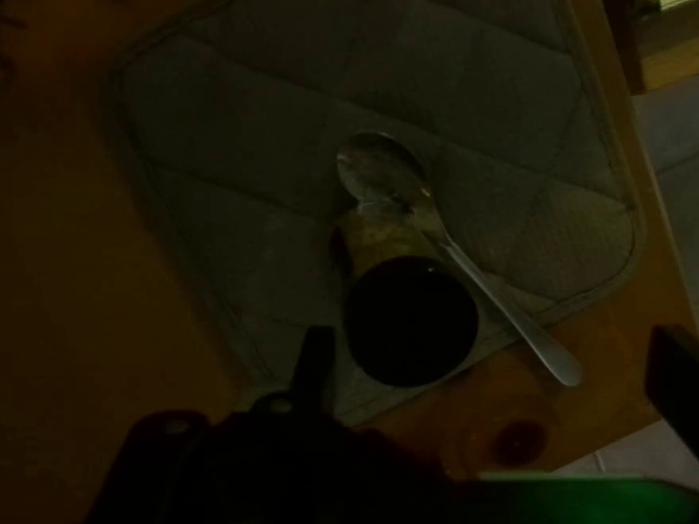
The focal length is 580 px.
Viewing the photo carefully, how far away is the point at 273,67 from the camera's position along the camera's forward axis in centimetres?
25.7

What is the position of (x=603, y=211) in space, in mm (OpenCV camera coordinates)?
(123, -25, 277)

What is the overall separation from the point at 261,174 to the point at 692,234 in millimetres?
1201

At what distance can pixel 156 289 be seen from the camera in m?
0.282

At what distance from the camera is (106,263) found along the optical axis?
0.913 feet

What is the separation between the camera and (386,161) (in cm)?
25.3

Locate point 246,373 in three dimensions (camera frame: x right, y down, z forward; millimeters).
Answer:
(-50, 55, 291)

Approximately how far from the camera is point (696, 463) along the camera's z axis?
1328 millimetres

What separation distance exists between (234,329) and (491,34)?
0.180 m

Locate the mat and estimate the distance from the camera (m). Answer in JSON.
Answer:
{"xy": [254, 173], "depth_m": 0.266}

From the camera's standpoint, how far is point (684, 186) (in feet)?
3.836

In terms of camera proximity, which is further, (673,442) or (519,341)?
(673,442)

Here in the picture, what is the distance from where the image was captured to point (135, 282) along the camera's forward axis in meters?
0.281

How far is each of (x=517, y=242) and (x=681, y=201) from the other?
1.092 metres

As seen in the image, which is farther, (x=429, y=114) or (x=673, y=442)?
(x=673, y=442)

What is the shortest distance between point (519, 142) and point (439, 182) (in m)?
0.042

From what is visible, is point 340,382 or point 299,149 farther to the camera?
point 340,382

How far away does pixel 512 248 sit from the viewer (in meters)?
0.279
